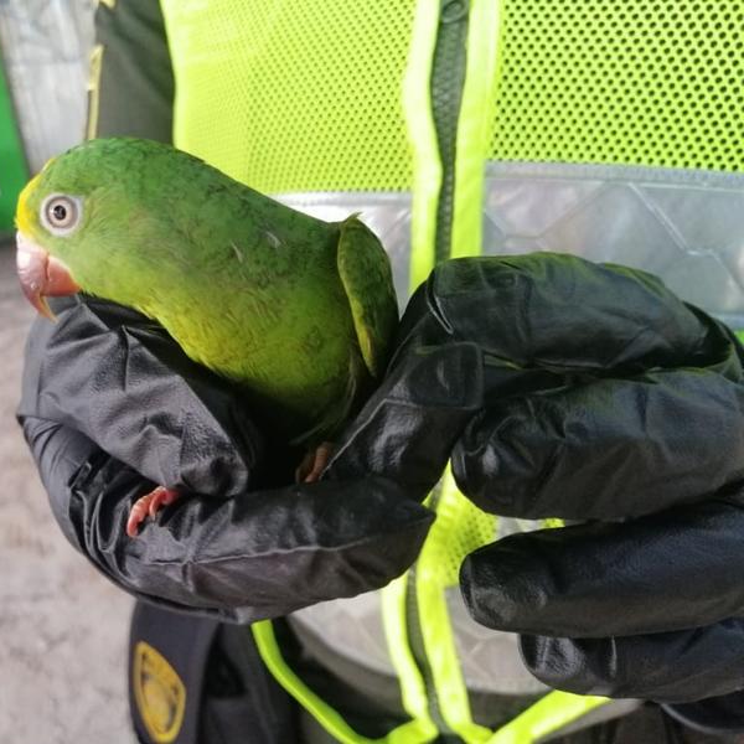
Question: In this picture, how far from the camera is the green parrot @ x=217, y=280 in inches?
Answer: 11

